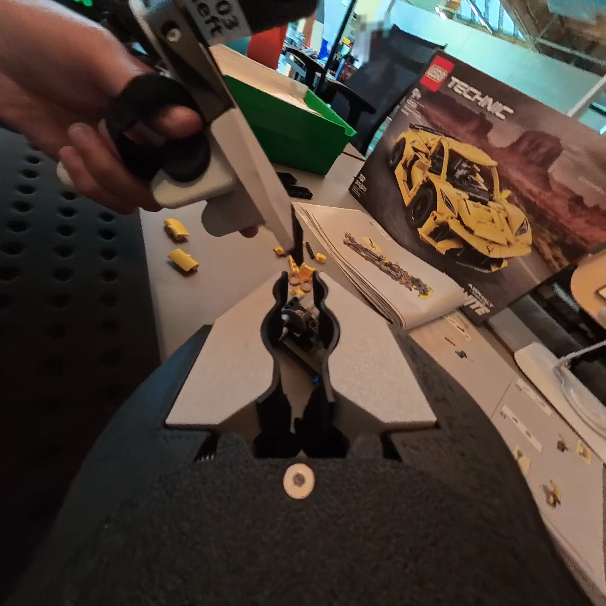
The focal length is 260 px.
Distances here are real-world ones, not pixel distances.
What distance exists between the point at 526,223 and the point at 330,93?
8.485 ft

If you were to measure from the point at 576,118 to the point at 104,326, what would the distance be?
15.201ft

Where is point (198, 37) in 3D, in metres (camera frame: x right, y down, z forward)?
(-0.053, -0.134, 0.131)

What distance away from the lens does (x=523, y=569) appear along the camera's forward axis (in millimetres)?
40

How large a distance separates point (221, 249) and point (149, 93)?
0.170 m

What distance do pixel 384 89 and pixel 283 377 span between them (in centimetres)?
143.5

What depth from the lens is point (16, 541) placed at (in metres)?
0.097

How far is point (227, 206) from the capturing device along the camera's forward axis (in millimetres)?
174

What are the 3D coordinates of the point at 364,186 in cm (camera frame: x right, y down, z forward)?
(13.0, -24.8, 55.7)

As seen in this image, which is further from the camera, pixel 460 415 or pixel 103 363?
pixel 103 363

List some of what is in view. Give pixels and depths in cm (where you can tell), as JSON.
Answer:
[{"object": "green bin", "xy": [289, 131], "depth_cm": 45.7}, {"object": "small yellow connector", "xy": [304, 271]}]

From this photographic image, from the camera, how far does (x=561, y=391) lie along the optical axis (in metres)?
0.419

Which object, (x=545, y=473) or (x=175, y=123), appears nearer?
(x=175, y=123)

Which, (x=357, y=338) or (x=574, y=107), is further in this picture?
(x=574, y=107)

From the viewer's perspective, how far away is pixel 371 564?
0.040 meters

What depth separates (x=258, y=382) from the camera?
7.4 centimetres

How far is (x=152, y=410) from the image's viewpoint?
0.219ft

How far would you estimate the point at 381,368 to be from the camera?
0.078 m
